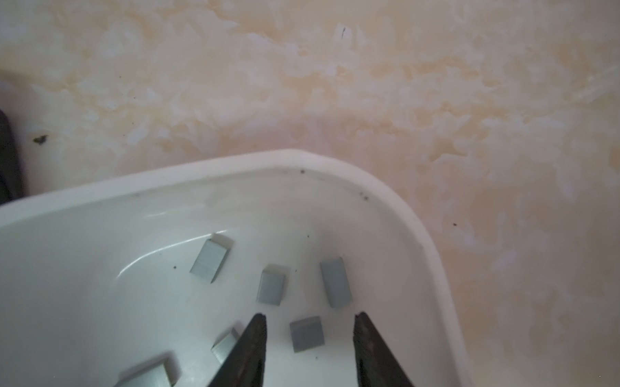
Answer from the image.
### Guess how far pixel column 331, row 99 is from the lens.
5.9 in

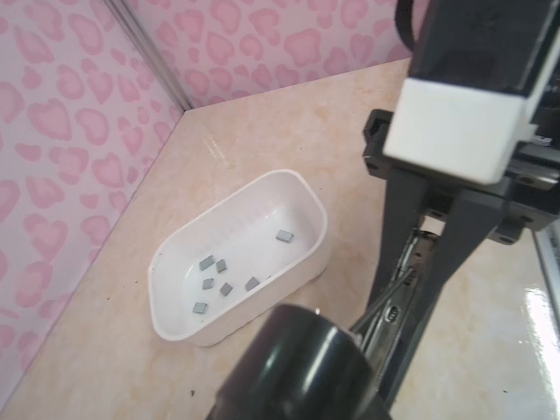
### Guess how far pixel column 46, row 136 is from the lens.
22.8 in

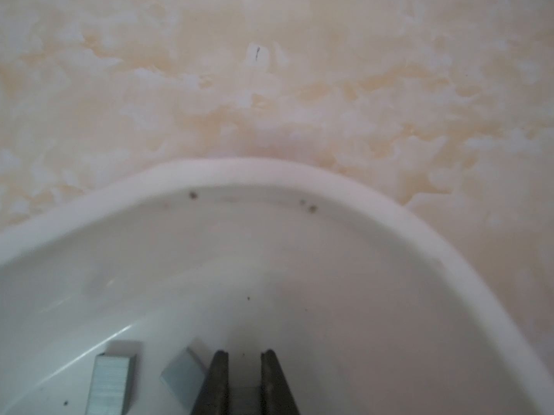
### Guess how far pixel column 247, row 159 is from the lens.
4.8 in

